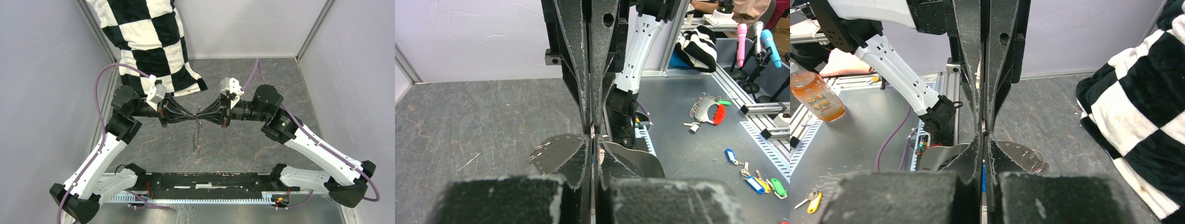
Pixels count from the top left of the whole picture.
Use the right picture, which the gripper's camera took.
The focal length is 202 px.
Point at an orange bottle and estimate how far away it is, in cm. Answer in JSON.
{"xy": [815, 95], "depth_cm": 59.2}
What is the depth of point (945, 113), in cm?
51.2
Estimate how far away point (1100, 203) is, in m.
0.030
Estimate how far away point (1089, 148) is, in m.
0.564
